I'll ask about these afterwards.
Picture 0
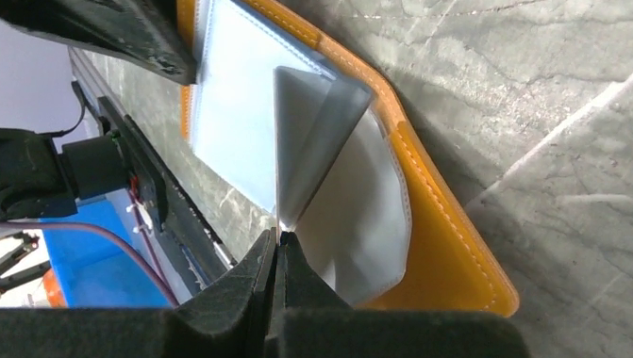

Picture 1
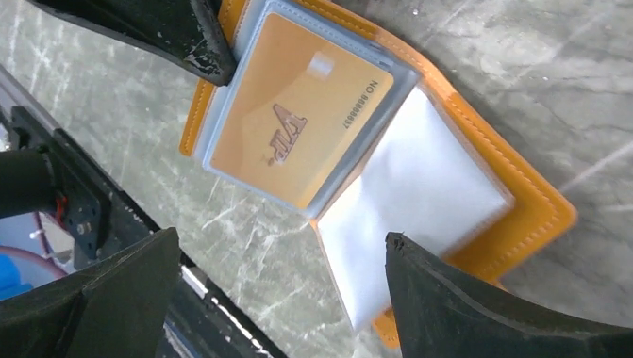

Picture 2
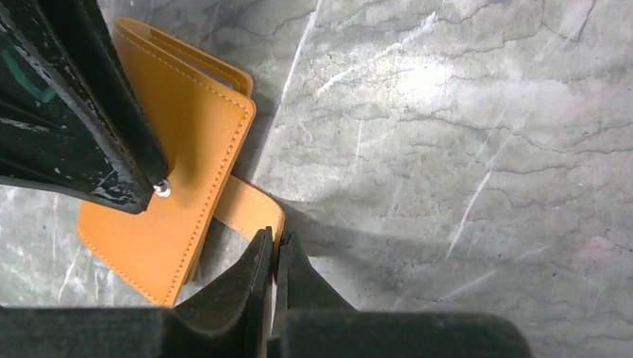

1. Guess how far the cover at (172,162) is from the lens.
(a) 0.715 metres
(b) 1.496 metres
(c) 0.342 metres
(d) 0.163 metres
d
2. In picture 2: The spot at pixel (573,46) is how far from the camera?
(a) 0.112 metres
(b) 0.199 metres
a
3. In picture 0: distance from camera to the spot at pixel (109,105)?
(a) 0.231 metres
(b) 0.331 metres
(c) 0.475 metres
c
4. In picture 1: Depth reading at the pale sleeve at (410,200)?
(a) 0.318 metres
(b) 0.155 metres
b
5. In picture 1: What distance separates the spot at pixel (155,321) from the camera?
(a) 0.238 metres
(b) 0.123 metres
b
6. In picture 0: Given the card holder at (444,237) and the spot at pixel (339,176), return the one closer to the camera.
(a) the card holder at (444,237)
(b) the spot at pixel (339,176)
a
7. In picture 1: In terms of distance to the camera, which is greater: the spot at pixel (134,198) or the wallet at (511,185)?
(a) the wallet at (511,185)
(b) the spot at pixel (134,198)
b
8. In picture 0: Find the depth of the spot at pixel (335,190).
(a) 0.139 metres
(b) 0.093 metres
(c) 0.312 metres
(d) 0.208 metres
a
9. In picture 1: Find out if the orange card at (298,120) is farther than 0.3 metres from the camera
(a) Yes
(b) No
b
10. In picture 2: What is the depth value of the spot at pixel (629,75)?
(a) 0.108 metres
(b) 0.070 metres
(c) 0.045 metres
a
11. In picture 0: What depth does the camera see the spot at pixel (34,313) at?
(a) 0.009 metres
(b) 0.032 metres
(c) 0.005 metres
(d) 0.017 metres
b
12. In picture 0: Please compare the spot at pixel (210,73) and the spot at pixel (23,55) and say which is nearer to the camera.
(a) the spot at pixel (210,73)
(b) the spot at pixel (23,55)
a
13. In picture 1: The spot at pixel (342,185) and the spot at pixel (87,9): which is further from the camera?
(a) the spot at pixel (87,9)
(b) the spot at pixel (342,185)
b
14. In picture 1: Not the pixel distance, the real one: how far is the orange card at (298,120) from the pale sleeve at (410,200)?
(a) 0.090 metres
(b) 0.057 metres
b
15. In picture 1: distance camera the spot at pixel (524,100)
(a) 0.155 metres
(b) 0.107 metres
a
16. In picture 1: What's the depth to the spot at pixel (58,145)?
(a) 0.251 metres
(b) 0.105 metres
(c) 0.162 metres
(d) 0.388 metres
d
